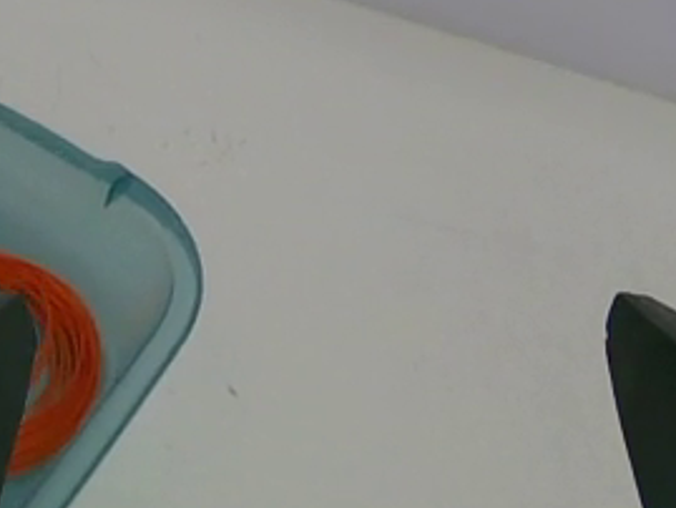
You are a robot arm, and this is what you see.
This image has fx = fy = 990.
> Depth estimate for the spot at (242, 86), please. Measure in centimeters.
The spot at (242, 86) appears at a camera distance of 73 centimetres.
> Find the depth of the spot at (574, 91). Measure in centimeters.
The camera is separated from the spot at (574, 91) by 88 centimetres.
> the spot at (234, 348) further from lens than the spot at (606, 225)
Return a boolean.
False
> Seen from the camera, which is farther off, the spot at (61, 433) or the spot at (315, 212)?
Checking the spot at (61, 433) against the spot at (315, 212), the farther from the camera turns out to be the spot at (315, 212).
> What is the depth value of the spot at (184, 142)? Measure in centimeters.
The picture puts the spot at (184, 142) at a depth of 66 centimetres.
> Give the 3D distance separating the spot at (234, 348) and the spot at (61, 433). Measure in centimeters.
The actual distance between the spot at (234, 348) and the spot at (61, 433) is close to 12 centimetres.
